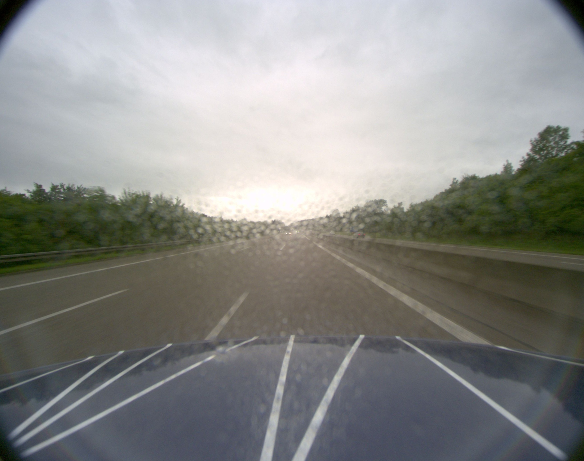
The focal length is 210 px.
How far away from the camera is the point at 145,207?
911 inches

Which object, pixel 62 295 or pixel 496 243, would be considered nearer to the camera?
pixel 62 295

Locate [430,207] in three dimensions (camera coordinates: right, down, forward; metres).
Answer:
(28.63, -5.16, 42.64)

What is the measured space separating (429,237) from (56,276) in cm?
4958

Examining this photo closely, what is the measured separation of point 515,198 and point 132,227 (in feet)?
155

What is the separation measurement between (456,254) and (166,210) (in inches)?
1245

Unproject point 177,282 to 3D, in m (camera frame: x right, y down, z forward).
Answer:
(-4.02, 1.72, 7.12)

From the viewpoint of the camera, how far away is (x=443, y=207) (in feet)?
134

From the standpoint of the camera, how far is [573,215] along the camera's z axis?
66.0 ft

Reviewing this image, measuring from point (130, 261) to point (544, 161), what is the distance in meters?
59.6

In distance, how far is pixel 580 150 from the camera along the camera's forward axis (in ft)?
98.5

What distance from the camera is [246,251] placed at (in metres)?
17.0

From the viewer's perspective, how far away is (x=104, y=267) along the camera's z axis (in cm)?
1050

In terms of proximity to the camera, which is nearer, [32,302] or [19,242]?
[32,302]

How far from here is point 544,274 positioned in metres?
7.97

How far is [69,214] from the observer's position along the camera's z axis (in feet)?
50.1

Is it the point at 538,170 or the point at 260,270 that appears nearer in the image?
the point at 260,270

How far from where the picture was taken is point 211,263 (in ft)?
37.5

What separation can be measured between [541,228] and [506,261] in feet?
64.5

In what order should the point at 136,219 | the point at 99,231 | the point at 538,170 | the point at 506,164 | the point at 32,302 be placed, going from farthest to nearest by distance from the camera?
the point at 506,164 > the point at 538,170 > the point at 136,219 > the point at 99,231 > the point at 32,302

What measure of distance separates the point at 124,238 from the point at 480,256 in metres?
29.3

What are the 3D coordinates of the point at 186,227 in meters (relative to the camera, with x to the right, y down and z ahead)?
(-15.59, -0.85, 30.02)

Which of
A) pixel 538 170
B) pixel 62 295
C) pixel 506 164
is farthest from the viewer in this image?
pixel 506 164
